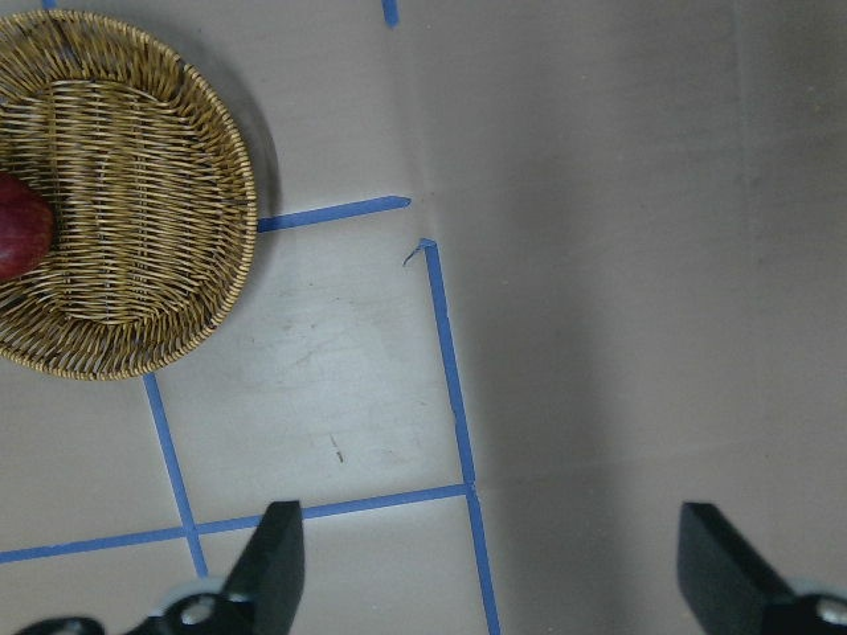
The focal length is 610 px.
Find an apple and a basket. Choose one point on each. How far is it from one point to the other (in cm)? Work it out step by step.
Apple: pixel (28, 224), depth ~ 41.0 cm
Basket: pixel (115, 131), depth ~ 43.7 cm
Gap in the image plane ~ 8.4 cm
Depth gap = 43.7 - 41.0 = 2.7 cm
Distance = sqrt(gap in the image plane**2 + depth gap**2) = sqrt(8.4**2 + 2.7**2) = 8.8 cm
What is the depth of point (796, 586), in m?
0.51
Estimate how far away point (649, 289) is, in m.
0.47
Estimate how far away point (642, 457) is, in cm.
49.2
